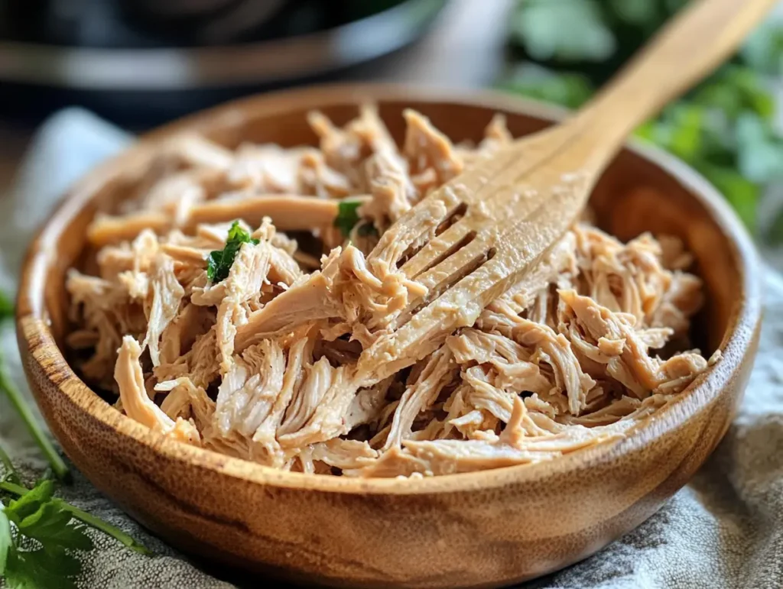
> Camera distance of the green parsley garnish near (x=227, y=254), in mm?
341 mm.
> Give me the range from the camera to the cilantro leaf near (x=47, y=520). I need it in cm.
32.8 cm.
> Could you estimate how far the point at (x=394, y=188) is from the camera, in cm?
36.0 cm.
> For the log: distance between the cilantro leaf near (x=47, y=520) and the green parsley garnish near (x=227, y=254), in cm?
7.5 cm.
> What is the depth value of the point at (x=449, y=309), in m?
0.330 m.
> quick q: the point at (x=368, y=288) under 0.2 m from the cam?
No.
